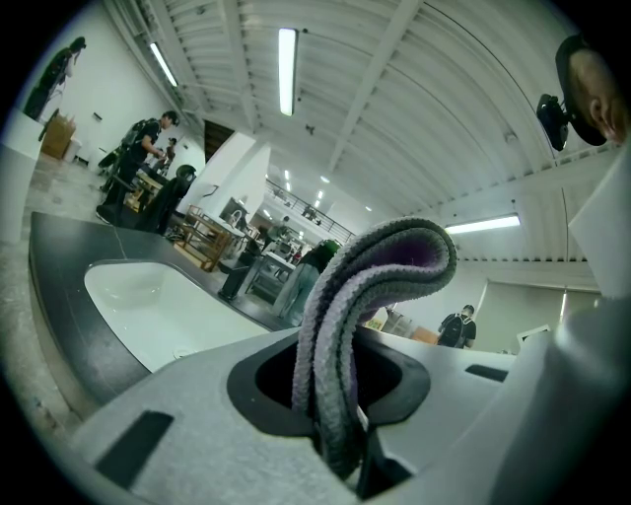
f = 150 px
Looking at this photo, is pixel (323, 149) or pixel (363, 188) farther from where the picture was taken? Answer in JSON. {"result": "pixel (363, 188)"}
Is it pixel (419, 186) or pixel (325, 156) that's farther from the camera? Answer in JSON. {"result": "pixel (325, 156)"}
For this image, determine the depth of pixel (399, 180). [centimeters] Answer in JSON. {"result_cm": 222}
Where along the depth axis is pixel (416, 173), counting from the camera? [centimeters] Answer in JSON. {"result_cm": 190}
